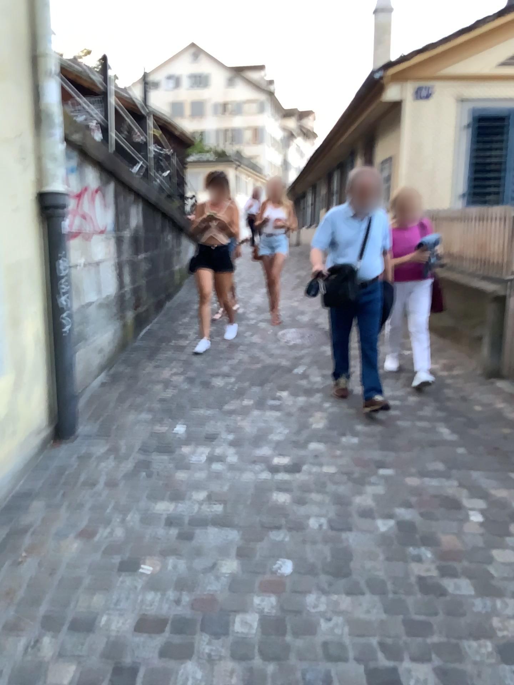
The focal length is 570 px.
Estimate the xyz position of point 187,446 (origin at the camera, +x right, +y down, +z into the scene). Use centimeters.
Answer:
(-38, 62, 313)

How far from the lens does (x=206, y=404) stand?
149 inches

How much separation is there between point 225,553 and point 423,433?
1722 millimetres

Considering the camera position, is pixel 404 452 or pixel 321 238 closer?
pixel 404 452

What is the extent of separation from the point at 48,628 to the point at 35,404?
4.36ft

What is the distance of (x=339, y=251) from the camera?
3762 millimetres

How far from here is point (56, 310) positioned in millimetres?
3137

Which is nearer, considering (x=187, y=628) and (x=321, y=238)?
(x=187, y=628)

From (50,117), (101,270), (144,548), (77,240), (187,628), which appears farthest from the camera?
(101,270)

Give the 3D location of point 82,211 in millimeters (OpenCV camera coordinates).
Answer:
(-1166, -834, 3828)

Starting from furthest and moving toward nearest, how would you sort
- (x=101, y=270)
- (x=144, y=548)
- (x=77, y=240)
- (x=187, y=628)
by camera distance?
(x=101, y=270)
(x=77, y=240)
(x=144, y=548)
(x=187, y=628)

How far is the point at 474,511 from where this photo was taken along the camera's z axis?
8.54 ft

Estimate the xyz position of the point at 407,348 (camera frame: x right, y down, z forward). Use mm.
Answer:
(1176, 100, 4422)

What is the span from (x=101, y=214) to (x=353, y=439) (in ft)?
8.12

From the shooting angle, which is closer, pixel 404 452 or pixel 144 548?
pixel 144 548

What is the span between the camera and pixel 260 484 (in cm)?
276

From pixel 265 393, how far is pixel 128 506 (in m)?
1.69

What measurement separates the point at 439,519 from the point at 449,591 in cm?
50

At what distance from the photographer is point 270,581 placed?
2.06m

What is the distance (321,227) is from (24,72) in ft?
6.59

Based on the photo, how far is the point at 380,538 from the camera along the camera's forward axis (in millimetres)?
2365

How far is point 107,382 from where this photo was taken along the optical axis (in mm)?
4176

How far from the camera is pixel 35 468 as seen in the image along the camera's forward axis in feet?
9.29
